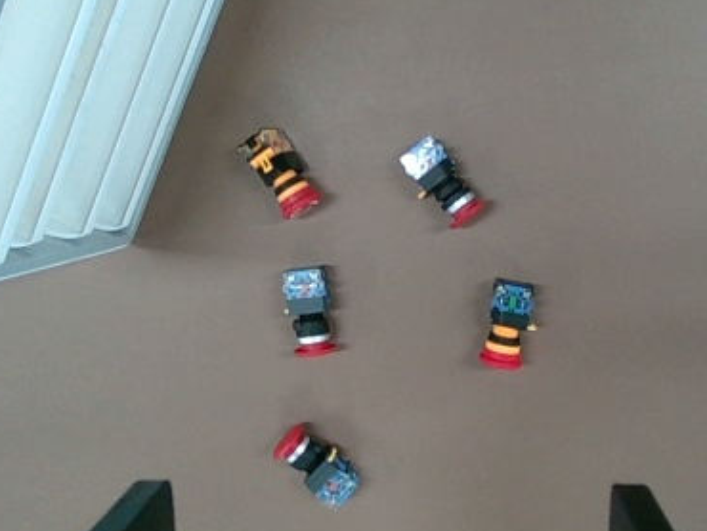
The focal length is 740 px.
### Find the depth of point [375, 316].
67.4 centimetres.

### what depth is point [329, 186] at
66.3 centimetres.

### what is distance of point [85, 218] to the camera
60.7 centimetres.

